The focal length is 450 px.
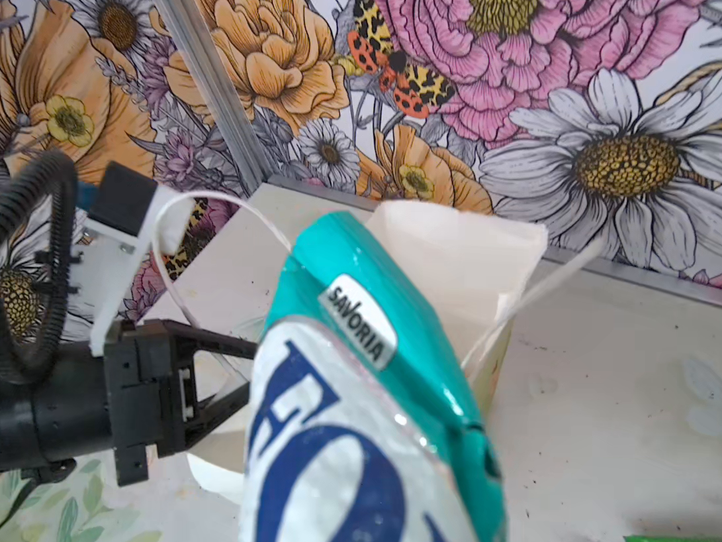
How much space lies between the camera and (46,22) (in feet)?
1.923

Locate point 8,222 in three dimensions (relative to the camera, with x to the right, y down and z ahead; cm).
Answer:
(-10.9, -1.4, 14.1)

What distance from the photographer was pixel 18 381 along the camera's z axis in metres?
0.195

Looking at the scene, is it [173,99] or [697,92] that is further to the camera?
[173,99]

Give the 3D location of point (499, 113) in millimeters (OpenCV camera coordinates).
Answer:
(166, -173, 543)

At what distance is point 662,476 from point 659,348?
13.6cm

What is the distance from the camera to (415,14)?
0.521m

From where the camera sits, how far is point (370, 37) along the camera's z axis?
1.883ft

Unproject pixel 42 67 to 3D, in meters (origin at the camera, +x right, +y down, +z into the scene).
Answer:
(-0.405, -0.240, 0.593)

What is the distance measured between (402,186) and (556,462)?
0.444 meters

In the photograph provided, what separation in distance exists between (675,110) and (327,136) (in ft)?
1.577

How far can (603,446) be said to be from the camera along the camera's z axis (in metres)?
0.440

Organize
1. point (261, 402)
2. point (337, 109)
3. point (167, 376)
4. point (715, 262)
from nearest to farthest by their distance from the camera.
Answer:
point (261, 402) < point (167, 376) < point (715, 262) < point (337, 109)

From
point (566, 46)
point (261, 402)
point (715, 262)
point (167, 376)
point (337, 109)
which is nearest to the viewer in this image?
point (261, 402)

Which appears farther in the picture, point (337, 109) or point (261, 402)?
point (337, 109)

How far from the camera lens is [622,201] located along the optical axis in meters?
0.528

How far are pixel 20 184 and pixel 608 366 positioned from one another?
1.754 feet

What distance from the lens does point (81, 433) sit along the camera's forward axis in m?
0.215

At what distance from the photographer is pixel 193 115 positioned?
2.571 ft

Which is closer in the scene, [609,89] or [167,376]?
[167,376]

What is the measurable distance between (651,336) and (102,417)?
54.0 centimetres

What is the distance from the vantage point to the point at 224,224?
892 mm

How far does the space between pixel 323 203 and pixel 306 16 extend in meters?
0.274
